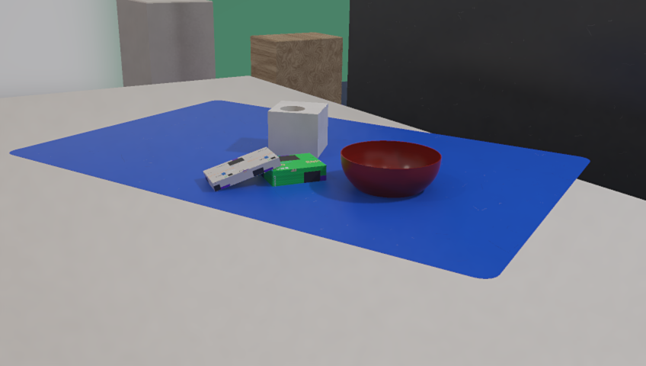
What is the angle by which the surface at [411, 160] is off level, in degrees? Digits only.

66

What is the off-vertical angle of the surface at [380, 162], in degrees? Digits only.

32

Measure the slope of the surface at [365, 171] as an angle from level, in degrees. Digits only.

85

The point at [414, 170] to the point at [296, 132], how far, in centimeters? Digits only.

21

